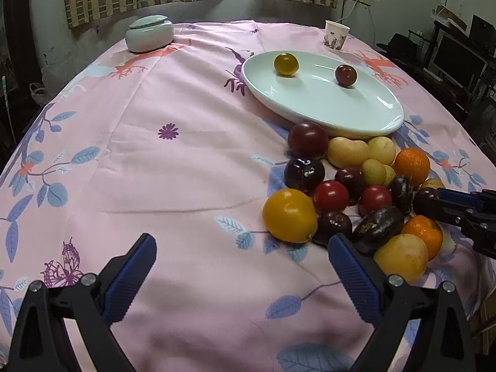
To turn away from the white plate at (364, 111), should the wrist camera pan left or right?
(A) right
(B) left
B

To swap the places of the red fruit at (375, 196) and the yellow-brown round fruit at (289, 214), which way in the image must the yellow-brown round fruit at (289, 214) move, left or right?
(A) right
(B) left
A

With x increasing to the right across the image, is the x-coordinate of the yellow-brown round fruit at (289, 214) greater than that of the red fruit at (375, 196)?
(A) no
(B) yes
A

